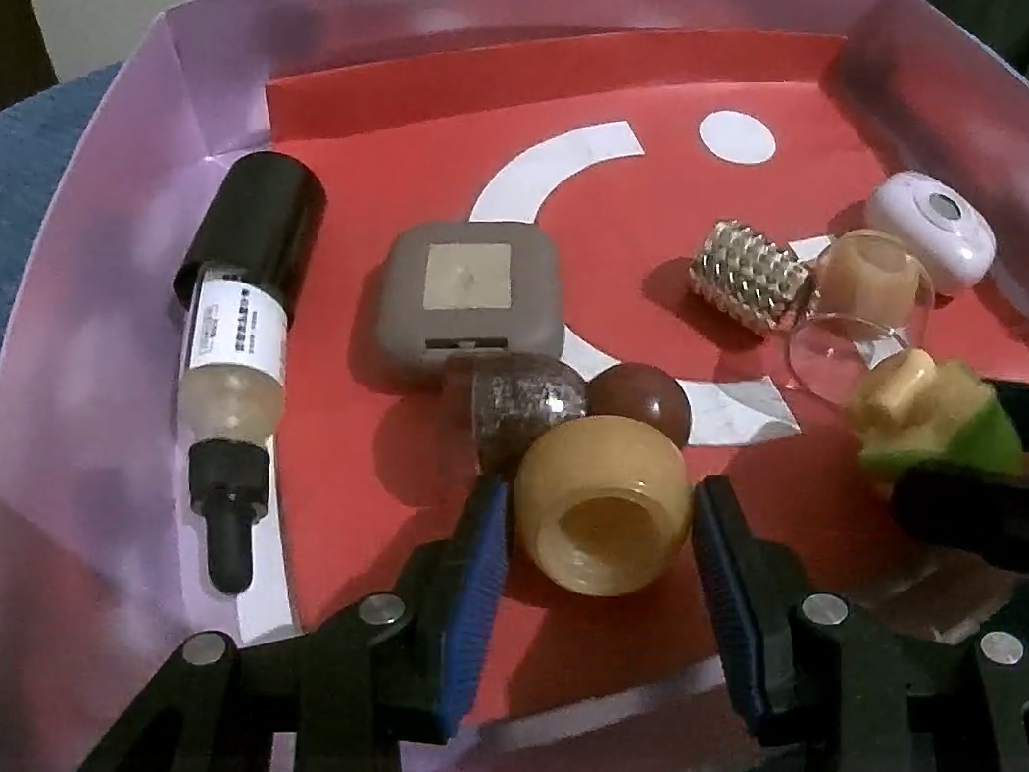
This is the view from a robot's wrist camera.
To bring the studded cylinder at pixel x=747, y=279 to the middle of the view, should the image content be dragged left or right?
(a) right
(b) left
b
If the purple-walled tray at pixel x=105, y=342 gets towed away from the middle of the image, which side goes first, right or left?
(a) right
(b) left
b
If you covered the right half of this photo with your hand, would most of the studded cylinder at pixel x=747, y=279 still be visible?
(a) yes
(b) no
b
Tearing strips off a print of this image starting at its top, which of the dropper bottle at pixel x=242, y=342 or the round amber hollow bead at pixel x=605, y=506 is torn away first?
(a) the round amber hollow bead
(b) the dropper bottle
b
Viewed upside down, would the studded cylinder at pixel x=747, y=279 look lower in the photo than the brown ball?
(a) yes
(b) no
a
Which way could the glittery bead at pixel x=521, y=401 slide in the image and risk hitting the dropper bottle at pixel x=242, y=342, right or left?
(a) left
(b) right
a
